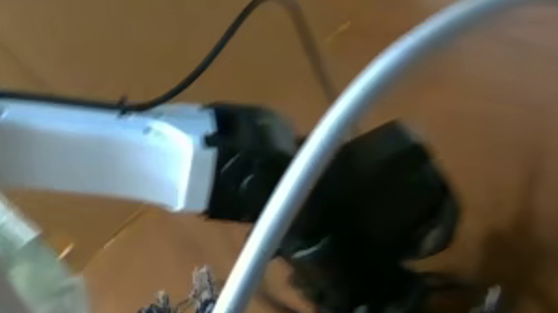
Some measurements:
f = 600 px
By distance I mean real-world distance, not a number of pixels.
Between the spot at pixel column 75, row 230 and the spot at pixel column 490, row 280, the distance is 28.6in.
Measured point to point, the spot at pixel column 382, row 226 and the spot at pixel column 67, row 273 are 32.4in apart.
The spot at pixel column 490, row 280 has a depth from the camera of 22.2in.
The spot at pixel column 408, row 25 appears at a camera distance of 39.3in.
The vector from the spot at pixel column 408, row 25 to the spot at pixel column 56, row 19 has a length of 22.3in.
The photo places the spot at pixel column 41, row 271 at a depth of 41.9in.
